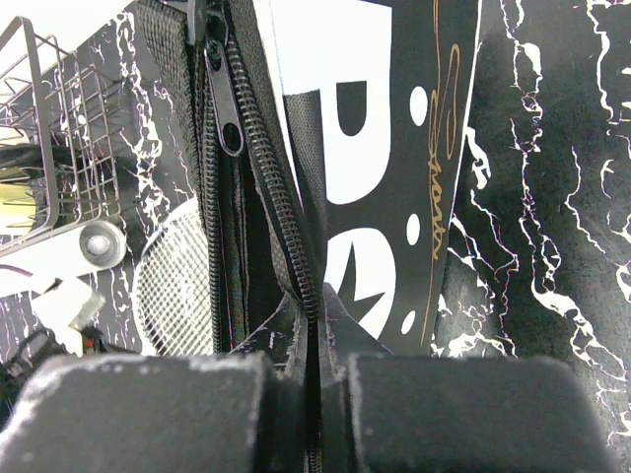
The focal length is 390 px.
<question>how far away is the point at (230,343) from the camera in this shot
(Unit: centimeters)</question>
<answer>It's 12.5 cm away.</answer>
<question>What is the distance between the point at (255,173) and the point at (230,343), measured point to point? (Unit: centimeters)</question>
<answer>Roughly 5.6 cm.</answer>
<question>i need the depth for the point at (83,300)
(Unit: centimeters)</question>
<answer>39.1 cm from the camera.</answer>
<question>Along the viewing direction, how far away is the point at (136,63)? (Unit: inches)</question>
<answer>Roughly 20.1 in.</answer>
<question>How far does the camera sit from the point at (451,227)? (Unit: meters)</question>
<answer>Depth: 0.328 m.</answer>
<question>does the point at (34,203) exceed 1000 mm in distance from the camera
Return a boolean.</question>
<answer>False</answer>
